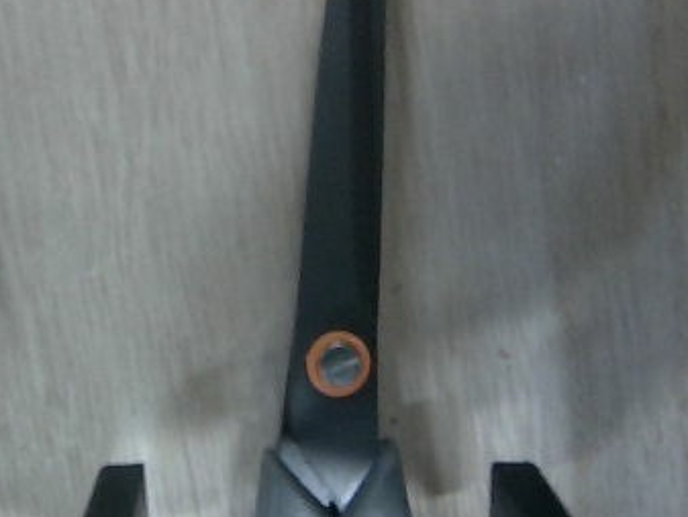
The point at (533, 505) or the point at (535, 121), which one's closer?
The point at (533, 505).
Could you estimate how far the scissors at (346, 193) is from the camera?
5 inches.
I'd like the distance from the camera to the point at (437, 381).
7 inches.
